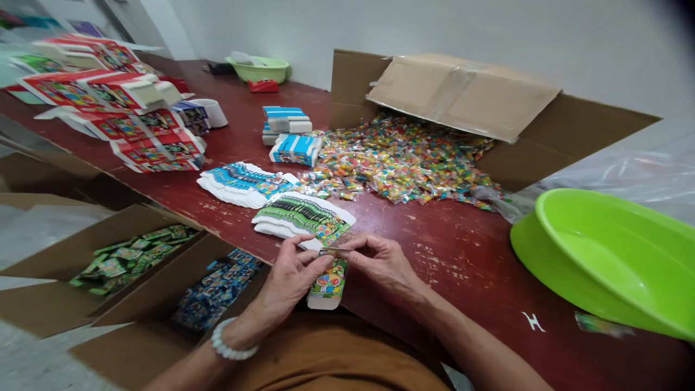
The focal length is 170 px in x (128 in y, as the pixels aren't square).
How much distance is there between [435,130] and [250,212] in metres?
0.65

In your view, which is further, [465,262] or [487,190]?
[487,190]

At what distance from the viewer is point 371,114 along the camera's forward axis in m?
0.61

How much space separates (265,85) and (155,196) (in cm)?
92.2

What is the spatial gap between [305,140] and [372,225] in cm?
40.3

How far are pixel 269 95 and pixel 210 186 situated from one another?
91.3 centimetres

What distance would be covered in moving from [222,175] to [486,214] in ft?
2.37

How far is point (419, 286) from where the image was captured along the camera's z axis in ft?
0.71

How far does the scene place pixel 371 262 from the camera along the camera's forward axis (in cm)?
22.8

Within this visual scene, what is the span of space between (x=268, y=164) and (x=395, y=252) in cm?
47.8

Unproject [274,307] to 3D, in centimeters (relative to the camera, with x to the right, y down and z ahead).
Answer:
(-8.0, 16.9, 19.2)

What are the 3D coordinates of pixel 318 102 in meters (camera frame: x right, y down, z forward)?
(-0.157, -0.675, 0.956)

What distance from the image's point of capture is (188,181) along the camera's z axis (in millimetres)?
439

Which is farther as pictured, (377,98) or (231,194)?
(377,98)

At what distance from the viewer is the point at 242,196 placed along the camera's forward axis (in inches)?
15.62

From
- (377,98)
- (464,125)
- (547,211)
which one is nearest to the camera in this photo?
(547,211)

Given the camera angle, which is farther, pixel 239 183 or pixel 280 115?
pixel 280 115

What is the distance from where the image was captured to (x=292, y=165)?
53.8 centimetres

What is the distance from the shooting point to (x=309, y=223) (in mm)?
355

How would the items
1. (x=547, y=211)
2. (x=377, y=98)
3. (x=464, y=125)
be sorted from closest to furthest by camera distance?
(x=547, y=211), (x=464, y=125), (x=377, y=98)

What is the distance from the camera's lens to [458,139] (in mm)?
562

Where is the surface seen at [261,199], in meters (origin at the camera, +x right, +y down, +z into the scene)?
(-0.199, 0.019, 0.404)

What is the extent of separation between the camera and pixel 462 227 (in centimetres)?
43.8
